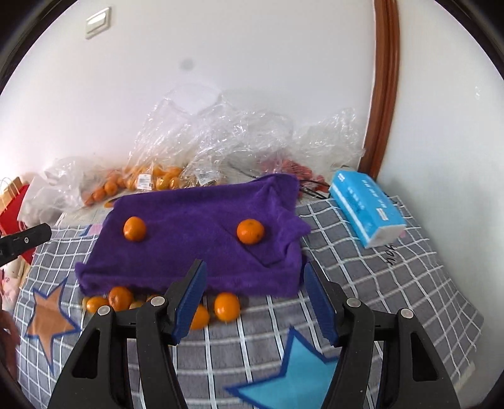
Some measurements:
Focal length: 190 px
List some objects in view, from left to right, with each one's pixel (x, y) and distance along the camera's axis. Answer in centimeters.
- orange fruit: [99, 194]; 38.7 cm
- orange fruit: [111, 188]; 40.3 cm
- orange fruit: [120, 298]; 19.1 cm
- orange fruit: [120, 181]; 42.5 cm
- orange fruit: [130, 182]; 41.7 cm
- orange fruit: [134, 228]; 28.0 cm
- orange fruit: [158, 171]; 40.1 cm
- orange fruit: [162, 182]; 39.5 cm
- orange fruit: [171, 171]; 41.7 cm
- orange fruit: [174, 183]; 41.2 cm
- purple towel: [184, 226]; 32.7 cm
- orange fruit: [201, 319]; 19.5 cm
- orange fruit: [227, 308]; 20.3 cm
- orange fruit: [249, 231]; 28.6 cm
- blue tissue pack: [375, 219]; 26.2 cm

